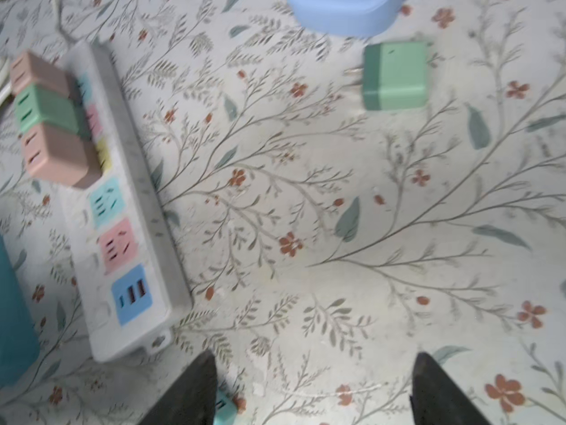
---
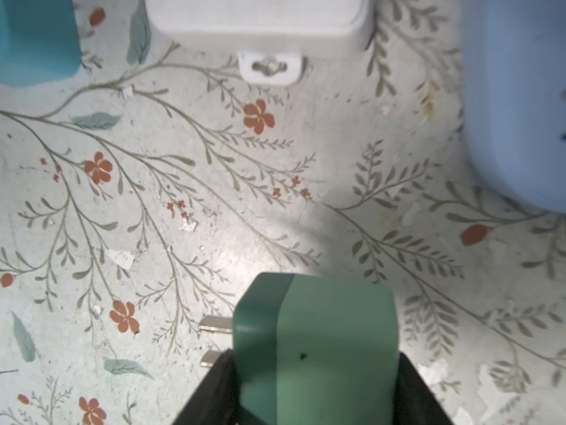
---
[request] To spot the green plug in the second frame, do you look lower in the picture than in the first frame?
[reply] yes
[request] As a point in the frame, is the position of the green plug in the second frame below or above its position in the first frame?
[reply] below
